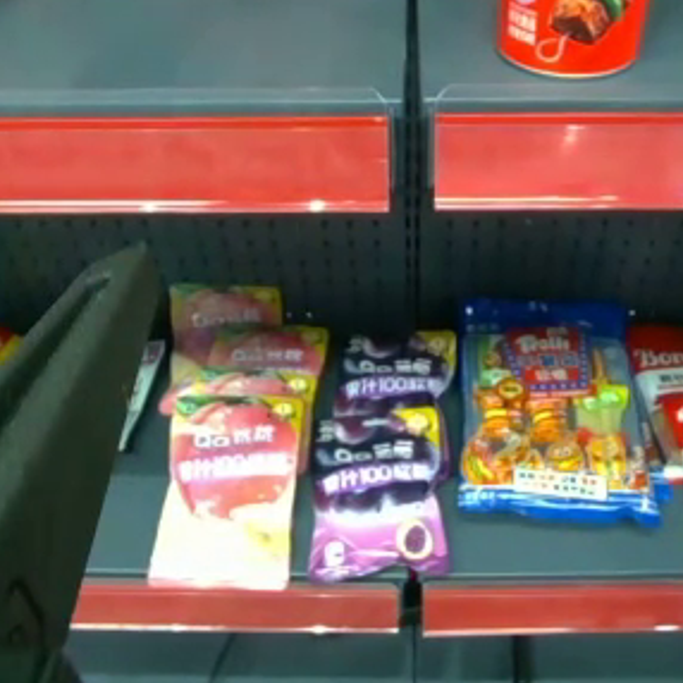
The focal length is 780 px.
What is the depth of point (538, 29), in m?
0.33
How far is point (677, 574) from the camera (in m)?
0.61
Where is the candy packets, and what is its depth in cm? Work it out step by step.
Pixel: (550, 407)
Edges: (467, 408), (641, 414)
Size in the image = sqrt((641 - 467)**2 + (414 - 408)**2) = 174 px
Real size ~ 15.4 cm
Distance from the camera = focal length * real size / size in the image = 780 * 15.4 / 174 = 69.0 cm
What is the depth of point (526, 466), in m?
0.64
